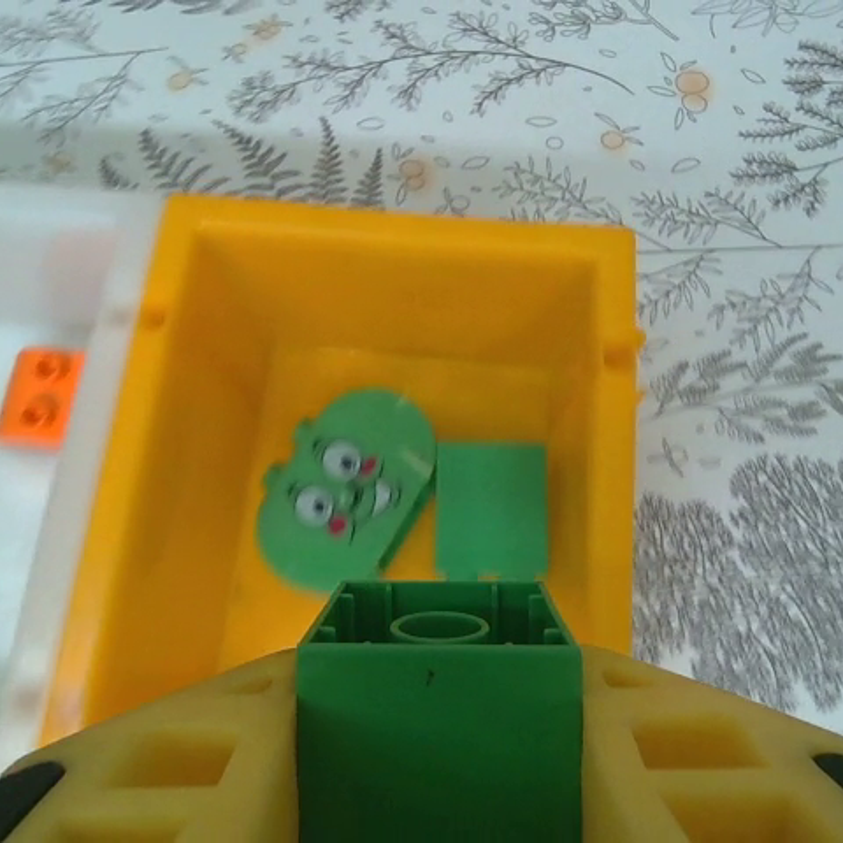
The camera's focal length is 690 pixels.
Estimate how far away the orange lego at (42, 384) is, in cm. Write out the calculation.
Physical span ≈ 3.4 cm
Edge pixels: (25, 449), (52, 349)
Span in the image = √((52 - 25)² + (449 - 349)²) = 104 px
Depth = focal length · physical span / span in the image = 690 · 3.4 / 104 = 22.6 cm
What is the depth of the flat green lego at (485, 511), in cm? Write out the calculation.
Physical span ≈ 3.1 cm
Edge pixels: (436, 511), (547, 511)
Span in the image = 547 - 436 = 111 px
Depth = focal length · physical span / span in the image = 690 · 3.1 / 111 = 19.3 cm
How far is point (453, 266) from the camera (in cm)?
17.5
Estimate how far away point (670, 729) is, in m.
0.071
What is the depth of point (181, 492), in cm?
17.7
